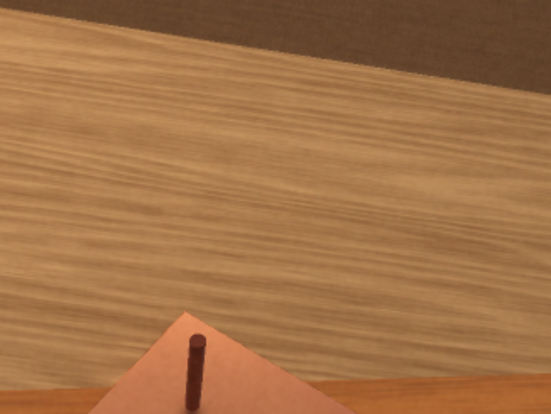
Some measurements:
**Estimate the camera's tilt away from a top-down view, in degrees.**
47

